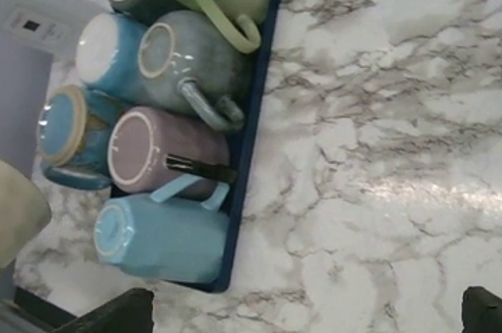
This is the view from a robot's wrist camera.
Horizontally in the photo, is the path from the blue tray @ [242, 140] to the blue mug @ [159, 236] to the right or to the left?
Left.

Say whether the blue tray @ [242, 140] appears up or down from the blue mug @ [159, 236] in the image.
Up.

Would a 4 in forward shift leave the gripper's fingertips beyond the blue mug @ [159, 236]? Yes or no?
No.

